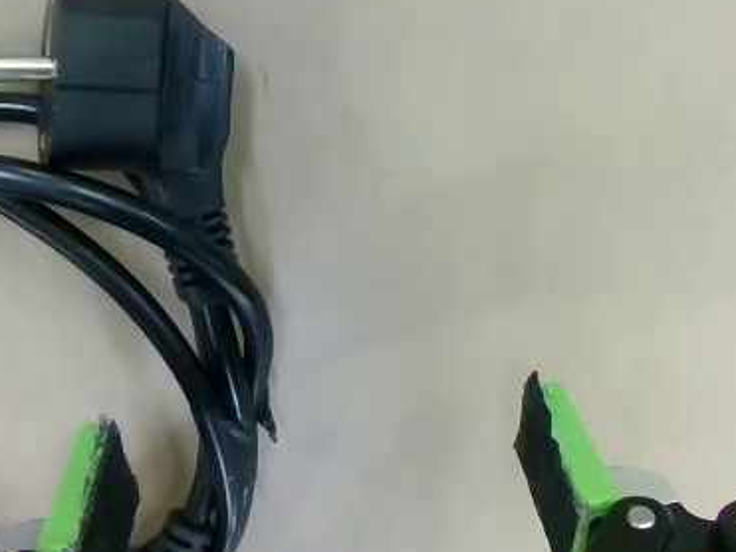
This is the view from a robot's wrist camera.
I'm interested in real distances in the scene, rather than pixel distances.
Distance, pixel x=508, y=368 to pixel x=318, y=300? Answer: 0.052 m.
From where this photo was taken, how far away is pixel x=455, y=455? Answer: 0.188 m.
Out of pixel x=508, y=368 and pixel x=50, y=229, which is closer in? Answer: Pixel x=50, y=229.
What distance separates pixel x=248, y=153 from pixel x=613, y=18? Answer: 0.088 m.
What depth does the camera see pixel x=675, y=171 at? Answer: 0.165 m.
